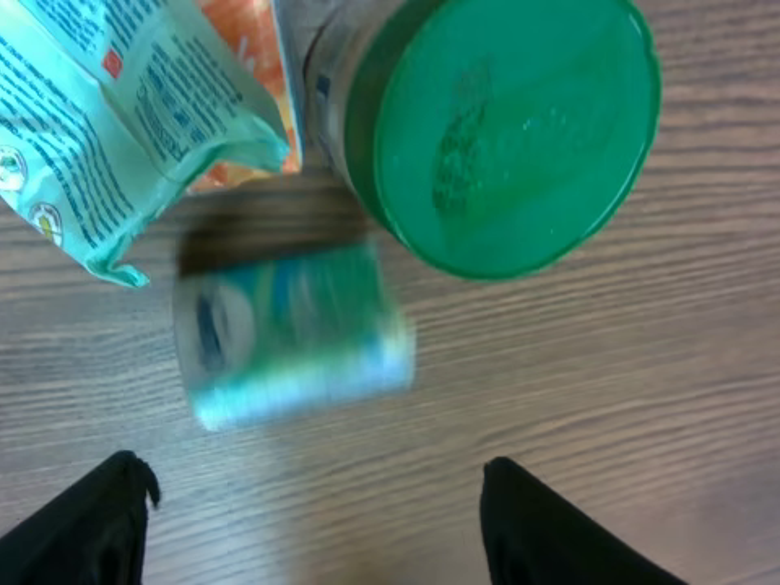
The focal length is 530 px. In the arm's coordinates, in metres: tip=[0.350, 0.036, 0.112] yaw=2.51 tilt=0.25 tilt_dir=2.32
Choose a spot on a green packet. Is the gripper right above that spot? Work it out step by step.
Green packet: pixel (91, 96)
Spot straight below the gripper: (251, 243)
Gap right in the picture ≈ -0.040 m
Gap up in the picture ≈ 0.058 m
Picture right, in the arm's axes = (cos(yaw), sin(yaw)) = (cos(2.51), sin(2.51)) = (-0.807, 0.590)
Picture up, in the arm's axes = (-sin(yaw), cos(yaw)) = (-0.590, -0.807)
Move = gap right × picture right + gap up × picture up = -0.040 × (-0.807, 0.590) + 0.058 × (-0.590, -0.807) = (-0.002, -0.070) m
Goal = tip + move = (0.350, 0.036) + (-0.002, -0.070) = (0.348, -0.034) m
Distance to move = √((-0.002)² + (-0.070)²) = 0.070 m
Lined up (within 0.02 m)? 0.070 ≥ 0.02, so no
